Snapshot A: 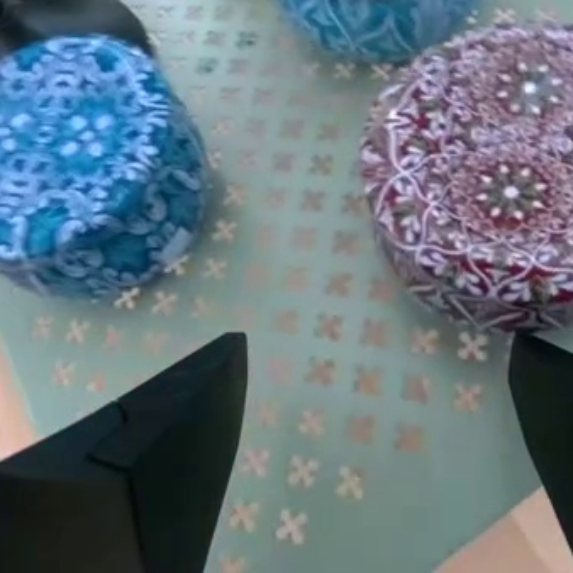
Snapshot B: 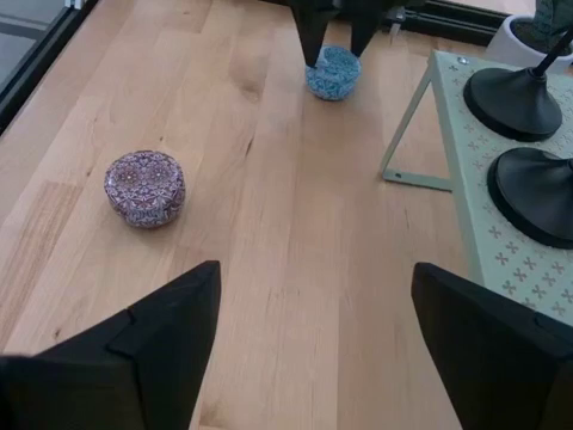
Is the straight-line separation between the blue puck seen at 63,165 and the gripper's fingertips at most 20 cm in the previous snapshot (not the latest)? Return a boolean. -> true
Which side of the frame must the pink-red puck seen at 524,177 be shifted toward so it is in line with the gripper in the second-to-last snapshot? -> left
